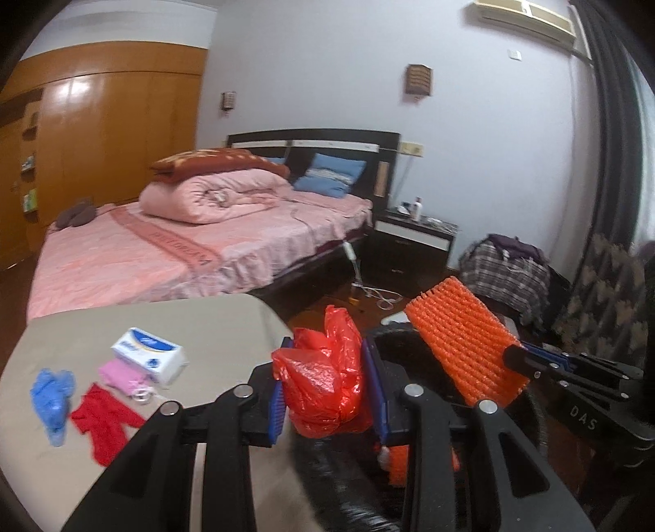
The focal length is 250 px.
larger camera distance the table seen at (204, 327) or pixel (222, 373) ... The table seen at (204, 327)
nearest to cam (pixel (403, 147)|the crumpled red plastic bag seen at (323, 380)) ... The crumpled red plastic bag seen at (323, 380)
depth of pixel (391, 296) ... 1.53 m
which farther pixel (274, 167) vs pixel (294, 204) ... Pixel (294, 204)
which farther pixel (491, 208) vs pixel (316, 371) ... Pixel (491, 208)
